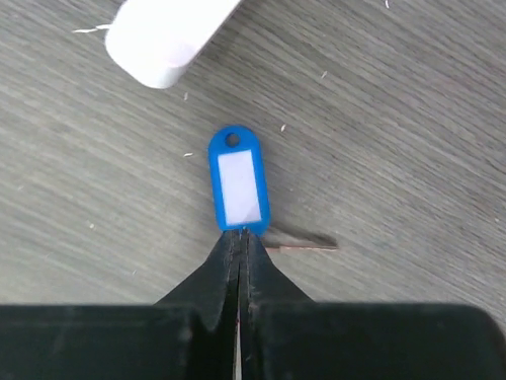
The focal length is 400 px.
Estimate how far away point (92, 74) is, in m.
0.16
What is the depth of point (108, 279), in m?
0.19
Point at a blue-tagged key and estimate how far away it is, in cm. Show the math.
Position in the image: (238, 180)
Endpoints: (211, 184), (264, 178)
Size in pixels = sqrt((264 - 211)^2 + (184 - 178)^2) = 53 px
Physical size: about 2.2 cm
Depth = focal length * physical size / size in pixels = 400 * 2.2 / 53 = 16.6 cm
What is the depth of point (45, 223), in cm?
18.2
